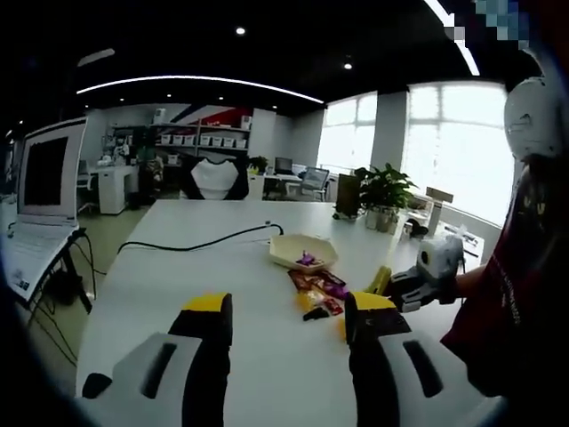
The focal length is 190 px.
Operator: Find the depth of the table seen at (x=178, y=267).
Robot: approximately 0.39 meters
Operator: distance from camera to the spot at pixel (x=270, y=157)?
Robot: approximately 5.09 meters
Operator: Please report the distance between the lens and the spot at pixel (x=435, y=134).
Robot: approximately 1.79 meters
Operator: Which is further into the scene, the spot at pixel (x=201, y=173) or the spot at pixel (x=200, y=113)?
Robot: the spot at pixel (x=200, y=113)
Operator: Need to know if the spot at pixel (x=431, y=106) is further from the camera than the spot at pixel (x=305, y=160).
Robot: no
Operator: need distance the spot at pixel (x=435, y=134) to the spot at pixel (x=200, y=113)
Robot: approximately 5.32 meters
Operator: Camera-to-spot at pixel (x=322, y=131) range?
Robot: approximately 4.13 meters
